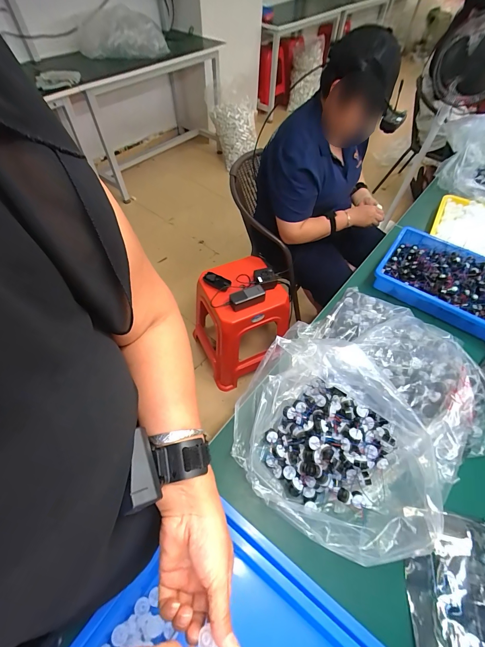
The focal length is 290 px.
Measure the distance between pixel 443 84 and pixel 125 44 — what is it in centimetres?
212.4

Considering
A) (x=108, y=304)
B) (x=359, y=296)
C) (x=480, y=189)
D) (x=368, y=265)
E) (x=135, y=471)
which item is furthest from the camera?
(x=480, y=189)

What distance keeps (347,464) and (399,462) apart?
9.2 centimetres

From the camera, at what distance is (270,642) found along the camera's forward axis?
0.411 meters

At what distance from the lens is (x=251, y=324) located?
3.656ft

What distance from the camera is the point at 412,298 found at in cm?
75.8

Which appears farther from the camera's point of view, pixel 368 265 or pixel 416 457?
pixel 368 265

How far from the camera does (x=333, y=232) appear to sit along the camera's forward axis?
3.656 ft

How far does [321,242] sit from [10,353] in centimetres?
111.8

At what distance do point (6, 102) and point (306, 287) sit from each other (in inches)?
47.96

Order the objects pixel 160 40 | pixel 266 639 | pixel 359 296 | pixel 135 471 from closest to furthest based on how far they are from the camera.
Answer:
pixel 135 471, pixel 266 639, pixel 359 296, pixel 160 40

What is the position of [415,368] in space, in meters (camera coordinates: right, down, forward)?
(0.342, 0.089, 0.569)

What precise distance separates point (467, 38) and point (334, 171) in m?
1.450

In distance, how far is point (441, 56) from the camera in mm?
1717

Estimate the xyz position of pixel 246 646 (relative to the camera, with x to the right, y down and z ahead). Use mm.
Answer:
(6, 458, 408)

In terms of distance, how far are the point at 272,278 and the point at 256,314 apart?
0.556 ft

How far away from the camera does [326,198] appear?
107.6 centimetres

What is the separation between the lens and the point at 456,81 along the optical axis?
150.7 centimetres

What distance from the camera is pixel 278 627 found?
1.376ft

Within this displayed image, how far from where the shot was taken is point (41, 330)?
171mm

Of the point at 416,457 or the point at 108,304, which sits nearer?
the point at 108,304

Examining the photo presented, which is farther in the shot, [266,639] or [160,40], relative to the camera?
[160,40]

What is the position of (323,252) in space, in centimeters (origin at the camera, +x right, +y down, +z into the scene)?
(32.1, -28.0, 113.6)
